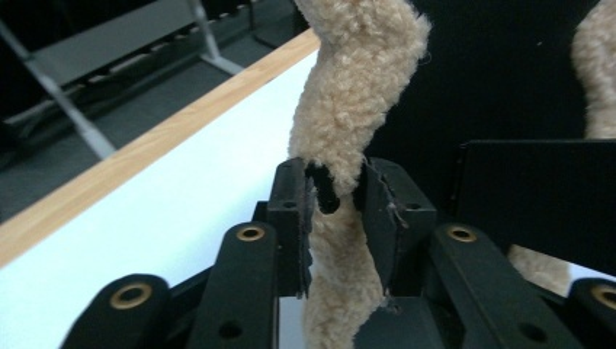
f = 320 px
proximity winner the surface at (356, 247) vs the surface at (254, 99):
the surface at (356, 247)
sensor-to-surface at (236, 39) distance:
2136 mm
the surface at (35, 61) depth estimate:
1346 mm
